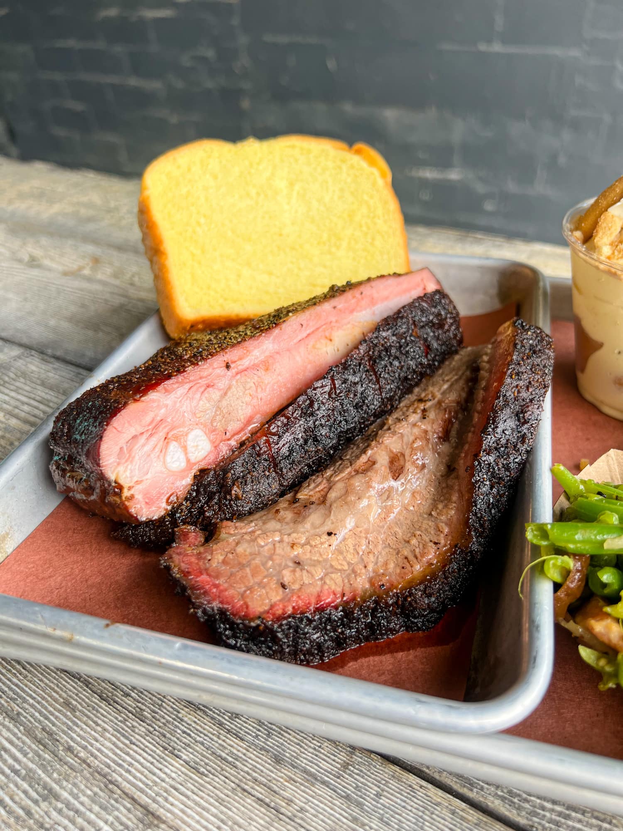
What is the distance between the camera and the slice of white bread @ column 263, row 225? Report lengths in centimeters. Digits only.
39.8
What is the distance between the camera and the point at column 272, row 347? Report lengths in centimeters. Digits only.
32.5
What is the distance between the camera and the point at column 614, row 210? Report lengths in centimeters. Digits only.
31.9
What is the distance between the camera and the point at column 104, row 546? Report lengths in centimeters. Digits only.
30.1
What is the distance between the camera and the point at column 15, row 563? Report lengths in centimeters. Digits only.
29.3
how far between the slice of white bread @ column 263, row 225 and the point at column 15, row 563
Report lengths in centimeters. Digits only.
18.0
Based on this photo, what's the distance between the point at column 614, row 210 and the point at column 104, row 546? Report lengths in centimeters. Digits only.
20.3
